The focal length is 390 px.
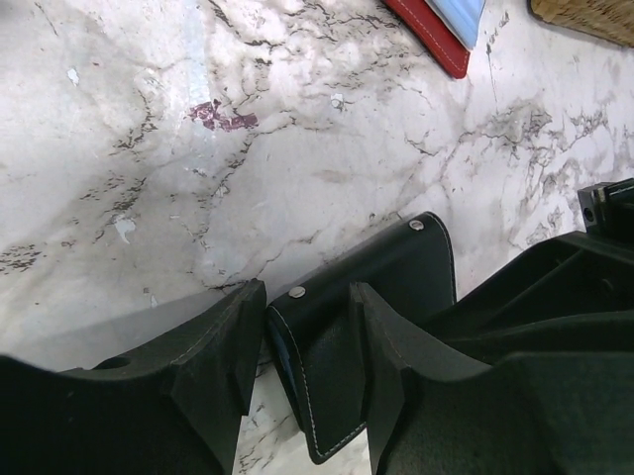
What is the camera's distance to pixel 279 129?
6.00 inches

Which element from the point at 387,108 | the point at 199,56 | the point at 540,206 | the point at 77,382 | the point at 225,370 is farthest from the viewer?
the point at 540,206

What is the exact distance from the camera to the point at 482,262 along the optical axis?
267 millimetres

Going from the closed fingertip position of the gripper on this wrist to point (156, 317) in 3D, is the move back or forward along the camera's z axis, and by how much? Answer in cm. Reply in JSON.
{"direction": "back", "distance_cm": 1.8}

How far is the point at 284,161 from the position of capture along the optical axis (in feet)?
0.51

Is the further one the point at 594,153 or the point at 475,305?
the point at 594,153

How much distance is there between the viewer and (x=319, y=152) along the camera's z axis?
16.6 centimetres

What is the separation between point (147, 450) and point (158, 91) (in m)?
0.10

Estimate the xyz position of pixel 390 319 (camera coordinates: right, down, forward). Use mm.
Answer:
(19, 21, 104)

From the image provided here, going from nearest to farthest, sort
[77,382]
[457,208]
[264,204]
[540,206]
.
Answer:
[77,382], [264,204], [457,208], [540,206]

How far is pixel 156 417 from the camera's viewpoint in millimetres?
62

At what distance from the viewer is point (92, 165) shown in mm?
114

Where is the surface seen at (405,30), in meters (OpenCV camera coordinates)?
(0.042, -0.105, 0.191)

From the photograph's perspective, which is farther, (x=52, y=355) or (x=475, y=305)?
(x=475, y=305)

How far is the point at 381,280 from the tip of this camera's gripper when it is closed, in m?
0.04

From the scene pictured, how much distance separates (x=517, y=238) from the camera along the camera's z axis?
0.30 m

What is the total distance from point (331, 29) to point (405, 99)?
5.5cm

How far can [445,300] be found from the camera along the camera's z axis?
0.19 meters

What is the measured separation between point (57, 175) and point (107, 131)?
0.062ft

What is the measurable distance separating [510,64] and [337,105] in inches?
6.40

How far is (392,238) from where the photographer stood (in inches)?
6.96

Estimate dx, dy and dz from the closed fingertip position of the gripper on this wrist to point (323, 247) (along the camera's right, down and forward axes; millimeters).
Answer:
(8, -16, 25)

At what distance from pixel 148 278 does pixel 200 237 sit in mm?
22

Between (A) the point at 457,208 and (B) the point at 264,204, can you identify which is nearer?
(B) the point at 264,204

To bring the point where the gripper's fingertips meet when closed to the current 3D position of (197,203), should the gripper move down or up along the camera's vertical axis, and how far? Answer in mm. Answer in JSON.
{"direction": "up", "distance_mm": 32}

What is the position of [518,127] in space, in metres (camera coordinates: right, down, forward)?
(0.142, -0.083, 0.276)

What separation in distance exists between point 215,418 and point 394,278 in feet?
0.33
